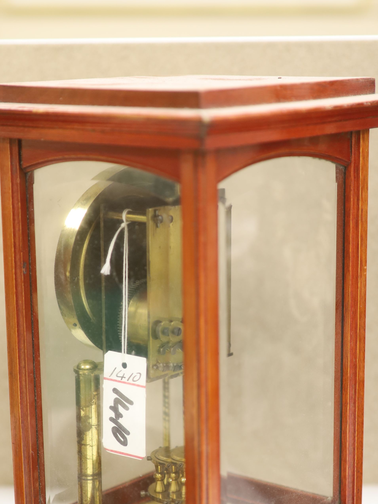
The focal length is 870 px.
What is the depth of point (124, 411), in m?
1.04
